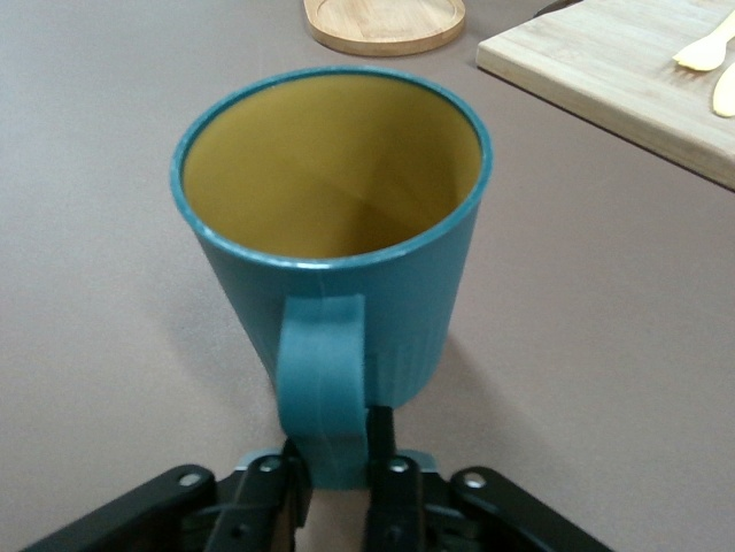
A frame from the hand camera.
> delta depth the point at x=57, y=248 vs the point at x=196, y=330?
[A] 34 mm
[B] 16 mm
[A] 34 mm
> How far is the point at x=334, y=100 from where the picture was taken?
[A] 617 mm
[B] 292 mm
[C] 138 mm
[C] 138 mm
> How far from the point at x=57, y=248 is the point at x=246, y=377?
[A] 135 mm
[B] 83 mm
[A] 135 mm
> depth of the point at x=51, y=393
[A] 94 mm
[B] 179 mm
[B] 179 mm
